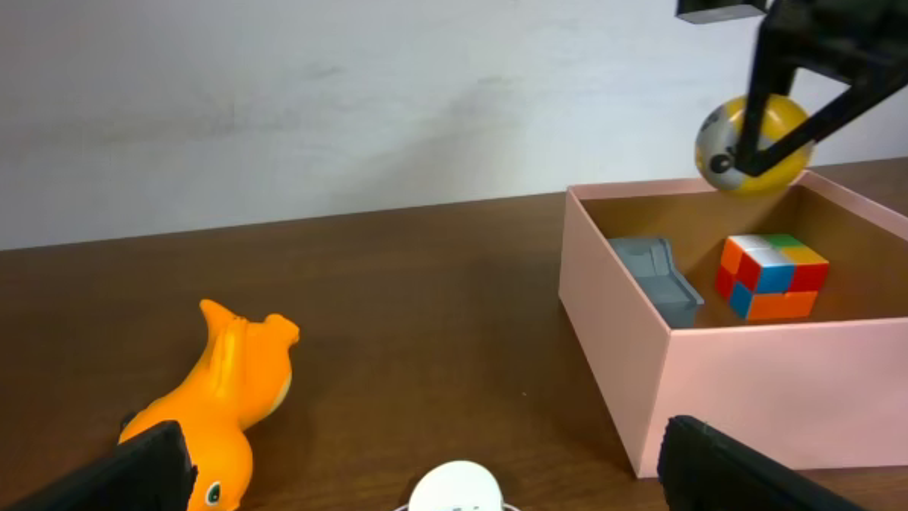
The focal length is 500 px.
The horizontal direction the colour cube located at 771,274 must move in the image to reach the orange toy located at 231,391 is left.
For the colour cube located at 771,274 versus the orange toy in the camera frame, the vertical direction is up.
